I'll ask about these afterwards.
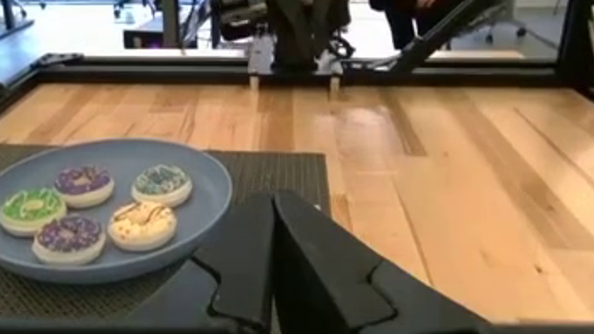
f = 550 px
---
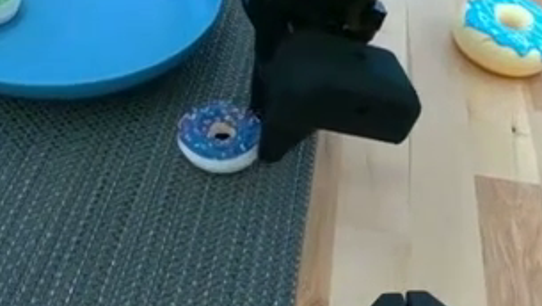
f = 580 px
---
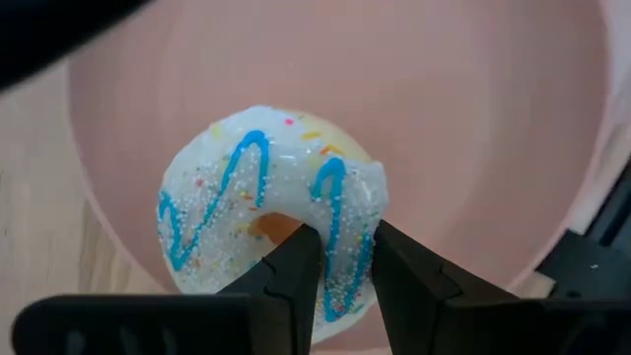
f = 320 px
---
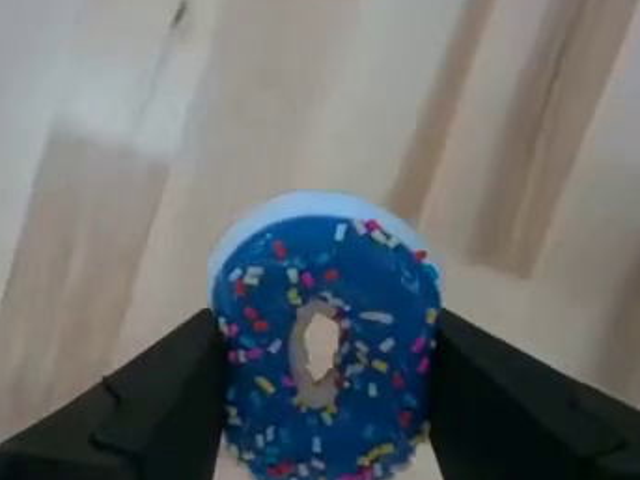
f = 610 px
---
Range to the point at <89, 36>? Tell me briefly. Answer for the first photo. About 358.9 cm from the camera.
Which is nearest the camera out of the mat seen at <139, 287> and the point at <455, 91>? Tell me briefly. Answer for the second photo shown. That's the mat seen at <139, 287>.
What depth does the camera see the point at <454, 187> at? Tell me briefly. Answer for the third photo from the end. It's about 35.3 cm away.
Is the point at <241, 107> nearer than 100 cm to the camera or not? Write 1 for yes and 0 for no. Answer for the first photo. 1
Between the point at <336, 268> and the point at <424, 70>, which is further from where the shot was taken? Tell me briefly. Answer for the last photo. The point at <424, 70> is the farther one.
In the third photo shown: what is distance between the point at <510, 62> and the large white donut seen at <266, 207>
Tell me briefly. The distance is about 11.4 cm.
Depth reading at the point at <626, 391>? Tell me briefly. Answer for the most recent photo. Maybe 21.7 cm.
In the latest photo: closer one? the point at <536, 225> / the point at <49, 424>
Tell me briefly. It's the point at <49, 424>.
